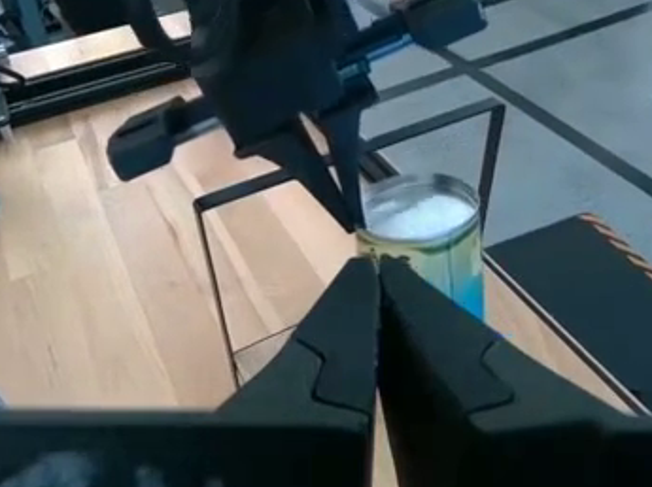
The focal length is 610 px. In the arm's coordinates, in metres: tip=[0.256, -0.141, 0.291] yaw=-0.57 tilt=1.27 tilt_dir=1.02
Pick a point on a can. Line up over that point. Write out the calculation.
Can: pixel (418, 208)
Where the gripper would land: below the image
Error right in the image ≈ 0.040 m
Error up in the image ≈ 0.177 m
Image right, in the arm's axes = (cos(yaw), sin(yaw)) = (cos(-0.57), sin(-0.57)) = (0.842, -0.540)
Image up, in the arm's axes = (-sin(yaw), cos(yaw)) = (0.540, 0.842)
Move = error right · image right + error up · image up = 0.040 · (0.842, -0.540) + 0.177 · (0.540, 0.842) = (0.129, 0.127) m
New position = tip + move = (0.256, -0.141) + (0.129, 0.127) = (0.385, -0.014) m
Distance to move = √(0.129² + 0.127²) = 0.181 m
Lined up before moving (within 0.02 m)? 0.181 ≥ 0.02, so no
